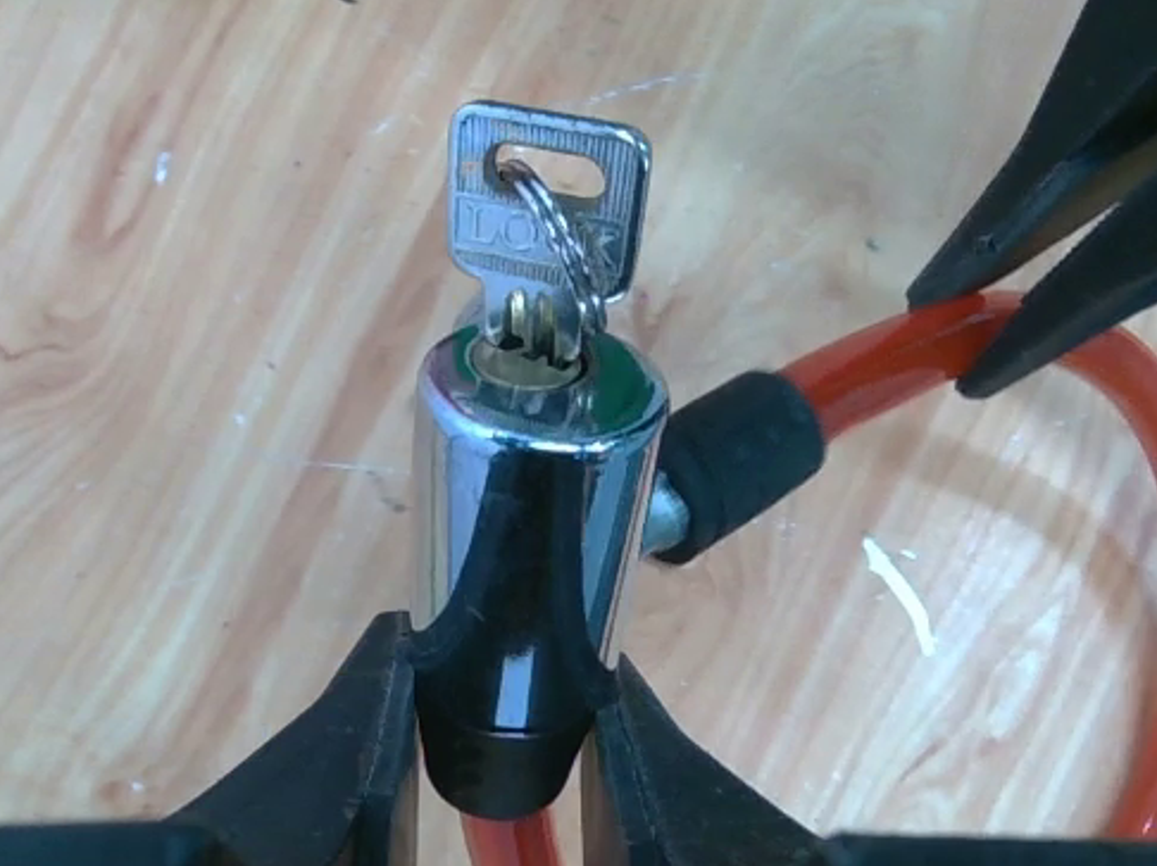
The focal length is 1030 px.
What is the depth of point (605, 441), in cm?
9.5
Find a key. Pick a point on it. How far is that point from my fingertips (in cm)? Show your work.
Where the fingertips would meet: at (522, 662), depth ~ 14.9 cm
Key: at (520, 231), depth ~ 9.4 cm
Forward = object depth - fingertip depth = 9.4 - 14.9 = -5.5 cm
Right of the fingertips ~ 0.0 cm
Down from the fingertips ~ -4.6 cm
Total distance = sqrt(forward**2 + right**2 + down**2) = sqrt((-5.5)**2 + 0.0**2 + (-4.6)**2) = 7.2 cm
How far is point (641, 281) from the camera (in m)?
0.29
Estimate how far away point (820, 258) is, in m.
0.28
